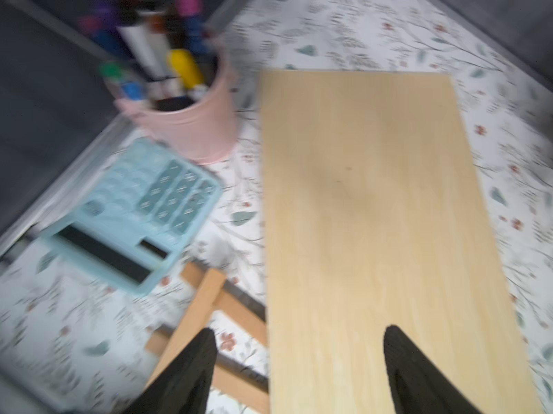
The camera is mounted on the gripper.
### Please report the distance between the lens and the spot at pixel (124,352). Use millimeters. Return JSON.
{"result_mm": 272}

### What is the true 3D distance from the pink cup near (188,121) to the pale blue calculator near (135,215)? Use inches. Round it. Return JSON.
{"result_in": 5}

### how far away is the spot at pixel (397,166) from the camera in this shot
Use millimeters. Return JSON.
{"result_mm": 315}

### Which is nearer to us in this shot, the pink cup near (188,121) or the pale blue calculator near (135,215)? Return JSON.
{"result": "pink cup"}

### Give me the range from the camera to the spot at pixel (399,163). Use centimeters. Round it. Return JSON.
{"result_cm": 32}

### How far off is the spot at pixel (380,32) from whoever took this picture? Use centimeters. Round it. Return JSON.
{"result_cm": 36}

